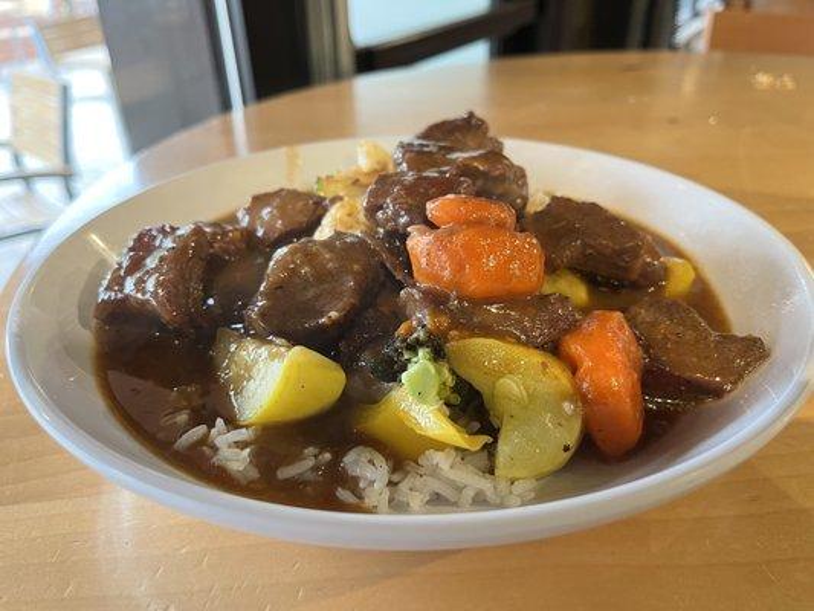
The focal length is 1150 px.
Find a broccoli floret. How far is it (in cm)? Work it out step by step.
Location: (429, 379)
Endpoints: (411, 359), (452, 404)
Size in the image = √((452 - 411)² + (404 - 359)²) = 61 px
Physical size ≈ 1.7 cm
Depth = focal length · physical size / size in the image = 1150 · 1.7 / 61 = 32.0 cm
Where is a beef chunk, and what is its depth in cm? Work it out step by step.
Location: (494, 316)
Endpoints: (405, 309), (576, 323)
Size in the image = √((576 - 405)² + (323 - 309)²) = 172 px
Physical size ≈ 5.2 cm
Depth = focal length · physical size / size in the image = 1150 · 5.2 / 172 = 34.8 cm
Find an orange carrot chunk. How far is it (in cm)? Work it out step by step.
Location: (607, 379)
Endpoints: (596, 310), (620, 455)
Size in the image = √((620 - 596)² + (455 - 310)²) = 147 px
Physical size ≈ 4.3 cm
Depth = focal length · physical size / size in the image = 1150 · 4.3 / 147 = 33.6 cm
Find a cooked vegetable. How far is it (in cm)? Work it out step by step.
Location: (523, 404)
Endpoints: (480, 338), (562, 465)
Size in the image = √((562 - 480)² + (465 - 338)²) = 151 px
Physical size ≈ 4.3 cm
Depth = focal length · physical size / size in the image = 1150 · 4.3 / 151 = 32.7 cm
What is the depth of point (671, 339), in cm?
35.8
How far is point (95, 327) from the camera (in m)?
0.379
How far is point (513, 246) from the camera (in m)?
0.355
